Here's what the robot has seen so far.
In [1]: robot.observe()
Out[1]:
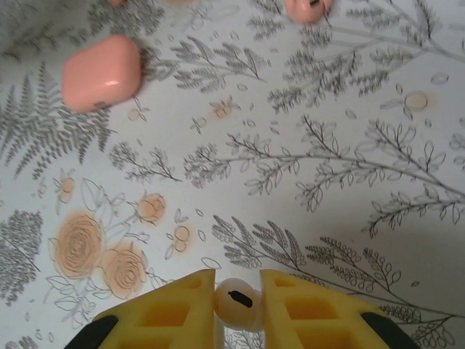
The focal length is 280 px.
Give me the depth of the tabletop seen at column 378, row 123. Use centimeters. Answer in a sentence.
The camera is 13.1 centimetres from the tabletop seen at column 378, row 123.
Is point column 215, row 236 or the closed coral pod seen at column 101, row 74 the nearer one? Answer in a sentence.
The nearer one is point column 215, row 236.
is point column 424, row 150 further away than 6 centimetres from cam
Yes.
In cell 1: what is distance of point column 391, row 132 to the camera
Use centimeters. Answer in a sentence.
That's 12.8 centimetres.
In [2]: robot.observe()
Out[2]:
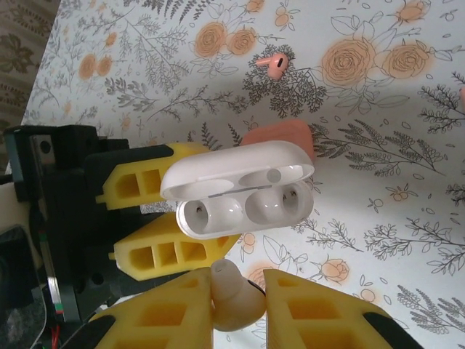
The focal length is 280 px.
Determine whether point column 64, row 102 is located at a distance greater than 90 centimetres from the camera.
No.
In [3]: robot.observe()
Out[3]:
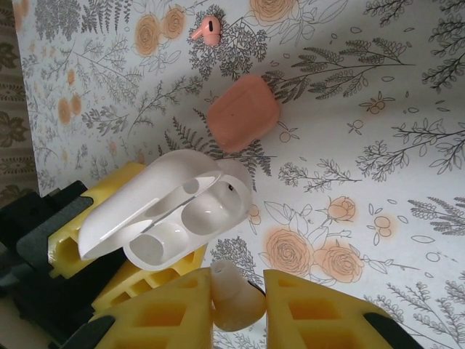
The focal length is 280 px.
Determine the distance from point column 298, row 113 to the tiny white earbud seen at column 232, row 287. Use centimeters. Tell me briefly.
Best guess: 15.1 centimetres.
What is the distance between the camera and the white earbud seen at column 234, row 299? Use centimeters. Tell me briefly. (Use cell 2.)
8.1 centimetres.
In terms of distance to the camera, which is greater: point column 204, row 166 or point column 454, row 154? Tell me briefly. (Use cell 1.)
point column 204, row 166
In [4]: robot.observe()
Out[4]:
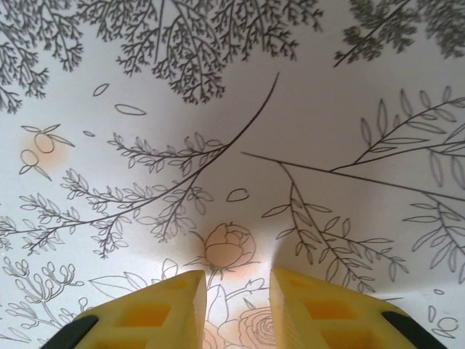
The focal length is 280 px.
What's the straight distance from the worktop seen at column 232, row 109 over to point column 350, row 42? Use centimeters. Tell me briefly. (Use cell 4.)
roughly 3.1 centimetres
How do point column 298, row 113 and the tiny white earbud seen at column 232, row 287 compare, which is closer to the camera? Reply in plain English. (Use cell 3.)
Looks like the tiny white earbud seen at column 232, row 287.
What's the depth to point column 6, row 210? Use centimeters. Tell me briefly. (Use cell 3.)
About 14.3 centimetres.
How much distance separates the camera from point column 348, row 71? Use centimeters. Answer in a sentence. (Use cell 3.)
It's 18.0 centimetres away.
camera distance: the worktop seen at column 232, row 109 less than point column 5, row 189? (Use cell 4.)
Yes.
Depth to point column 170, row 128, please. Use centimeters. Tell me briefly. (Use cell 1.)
Roughly 17.3 centimetres.
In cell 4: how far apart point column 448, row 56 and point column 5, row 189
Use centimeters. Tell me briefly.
About 13.7 centimetres apart.
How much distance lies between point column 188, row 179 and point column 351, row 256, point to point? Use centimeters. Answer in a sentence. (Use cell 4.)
They're about 5.4 centimetres apart.
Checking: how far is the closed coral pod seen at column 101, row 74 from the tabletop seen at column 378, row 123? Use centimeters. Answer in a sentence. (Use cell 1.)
I'd say 16.3 centimetres.
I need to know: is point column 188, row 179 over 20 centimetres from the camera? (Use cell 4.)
No.
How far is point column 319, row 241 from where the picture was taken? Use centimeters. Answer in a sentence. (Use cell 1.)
Point column 319, row 241 sits about 12.8 centimetres away.
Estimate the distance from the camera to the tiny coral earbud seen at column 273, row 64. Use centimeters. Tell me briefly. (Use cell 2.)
24.4 centimetres.
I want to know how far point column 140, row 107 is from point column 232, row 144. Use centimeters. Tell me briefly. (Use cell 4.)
Estimated: 2.8 centimetres.
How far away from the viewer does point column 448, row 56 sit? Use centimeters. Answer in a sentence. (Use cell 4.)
The camera is 6.1 centimetres from point column 448, row 56.
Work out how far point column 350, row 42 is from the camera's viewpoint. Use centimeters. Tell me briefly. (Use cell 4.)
6.3 centimetres, roughly.
